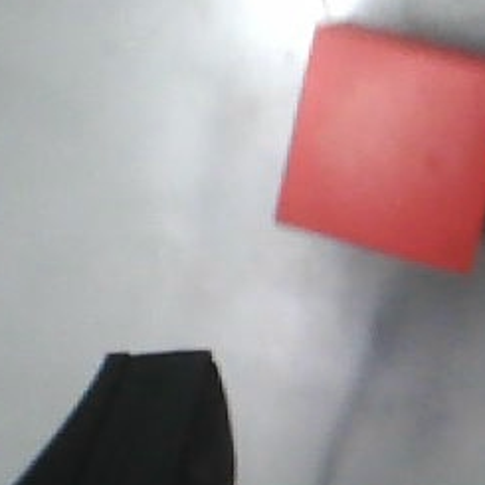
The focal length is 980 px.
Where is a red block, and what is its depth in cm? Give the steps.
Position in the image: (404, 119)
Edge pixels: (368, 246), (424, 42)
Span in the image = sqrt((424 - 368)^2 + (246 - 42)^2) = 212 px
Real span ≈ 3.5 cm
Depth = focal length * real span / span in the image = 980 * 3.5 / 212 = 16.2 cm
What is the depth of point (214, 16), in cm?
19.9
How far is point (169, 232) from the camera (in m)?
0.209
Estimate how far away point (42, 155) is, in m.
0.210
